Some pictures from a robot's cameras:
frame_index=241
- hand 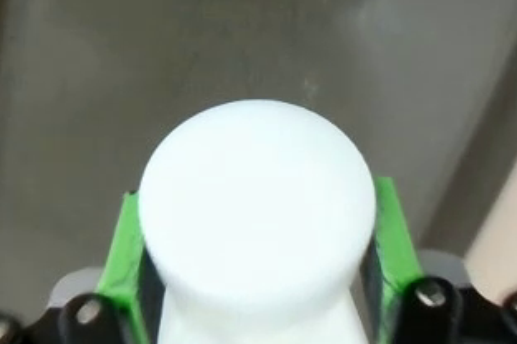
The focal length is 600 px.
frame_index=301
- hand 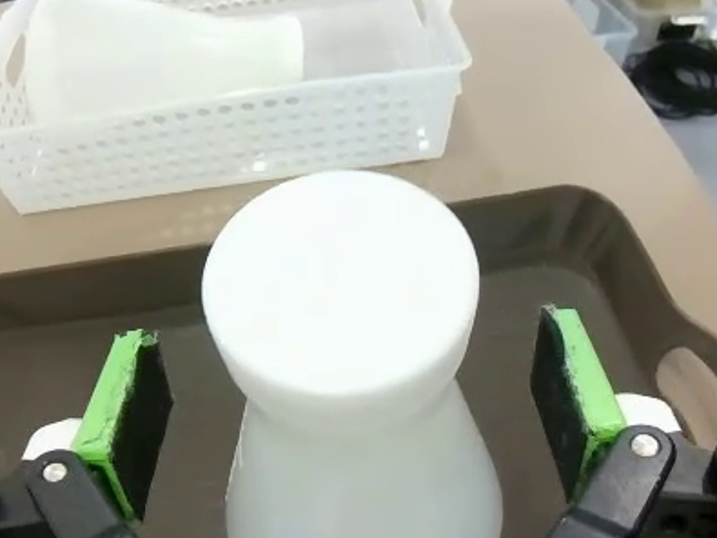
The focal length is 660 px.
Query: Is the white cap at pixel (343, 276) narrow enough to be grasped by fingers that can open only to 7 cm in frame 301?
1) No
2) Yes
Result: 2
